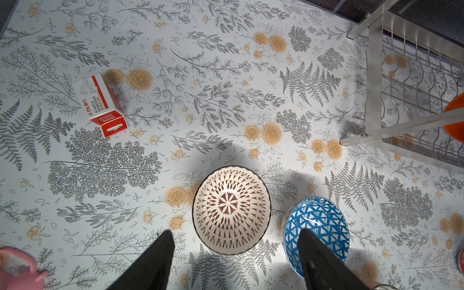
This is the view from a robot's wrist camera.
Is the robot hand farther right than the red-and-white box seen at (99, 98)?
Yes
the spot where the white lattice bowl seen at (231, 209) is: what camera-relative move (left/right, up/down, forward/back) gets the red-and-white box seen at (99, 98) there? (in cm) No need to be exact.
Right by 20 cm; down by 17 cm; forward by 3 cm
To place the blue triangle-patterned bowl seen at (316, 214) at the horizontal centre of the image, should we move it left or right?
Left
